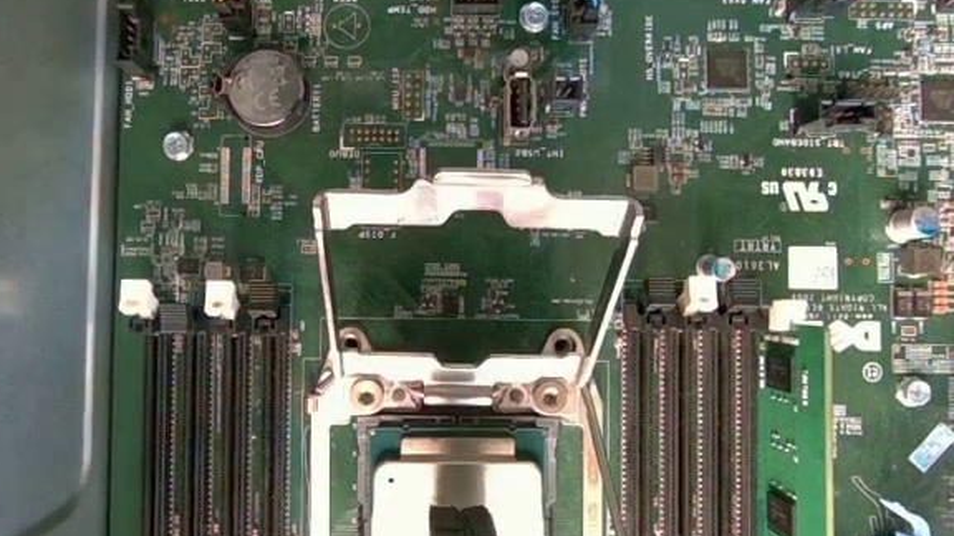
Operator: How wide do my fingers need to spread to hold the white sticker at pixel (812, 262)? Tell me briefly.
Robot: Looks like 13 mm.
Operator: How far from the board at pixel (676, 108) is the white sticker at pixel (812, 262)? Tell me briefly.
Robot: 55 mm or so.
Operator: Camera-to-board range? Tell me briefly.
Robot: 175 mm or so.
